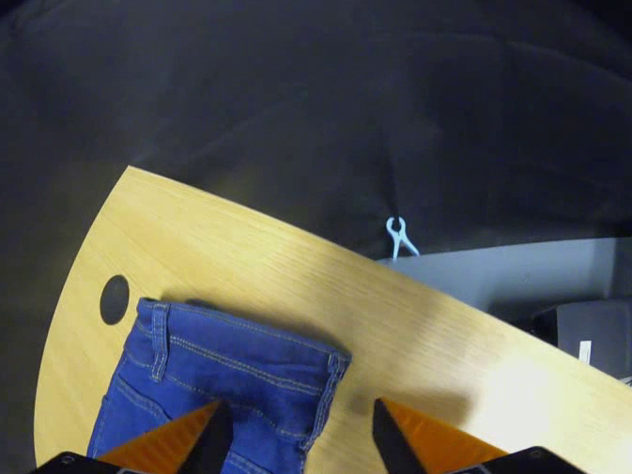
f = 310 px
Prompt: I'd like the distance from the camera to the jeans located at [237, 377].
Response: 144 mm

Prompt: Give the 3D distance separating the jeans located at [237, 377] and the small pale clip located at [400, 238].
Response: 673 mm

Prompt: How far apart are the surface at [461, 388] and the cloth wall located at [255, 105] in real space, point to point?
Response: 382 mm

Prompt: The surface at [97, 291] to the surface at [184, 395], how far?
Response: 180 mm

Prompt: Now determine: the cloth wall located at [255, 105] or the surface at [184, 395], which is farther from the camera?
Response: the cloth wall located at [255, 105]

